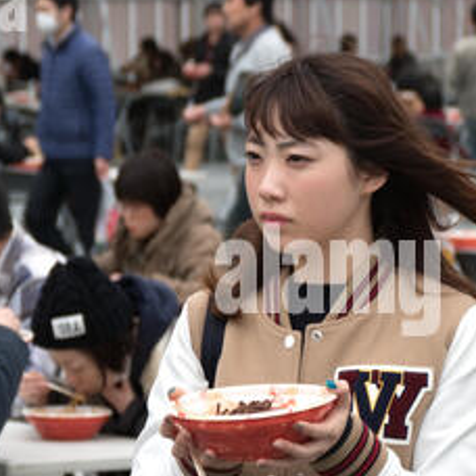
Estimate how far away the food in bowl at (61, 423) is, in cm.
467.6
